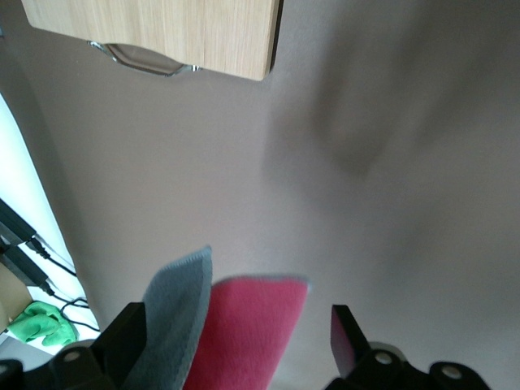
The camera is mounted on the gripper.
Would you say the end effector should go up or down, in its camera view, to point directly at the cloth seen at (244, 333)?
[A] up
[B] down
B
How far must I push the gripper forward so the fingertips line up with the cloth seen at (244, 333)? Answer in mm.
7 mm
